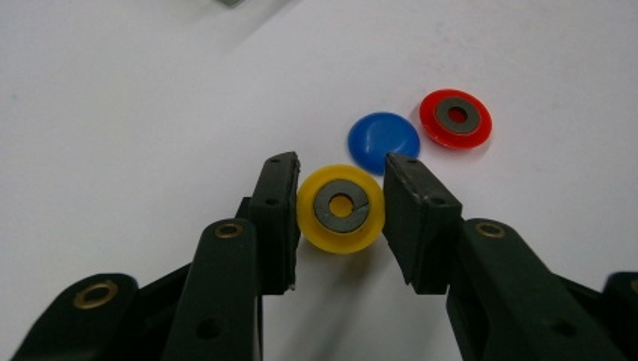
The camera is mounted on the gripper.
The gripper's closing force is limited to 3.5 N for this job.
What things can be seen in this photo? Three coloured round discs and a black gripper
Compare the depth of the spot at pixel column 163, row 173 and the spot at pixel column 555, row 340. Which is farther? The spot at pixel column 163, row 173.
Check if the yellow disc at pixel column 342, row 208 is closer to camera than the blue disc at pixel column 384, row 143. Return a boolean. True
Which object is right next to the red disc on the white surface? The blue disc
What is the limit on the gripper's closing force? 3.5 N
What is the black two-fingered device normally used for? It is used to grip and pick up objects.
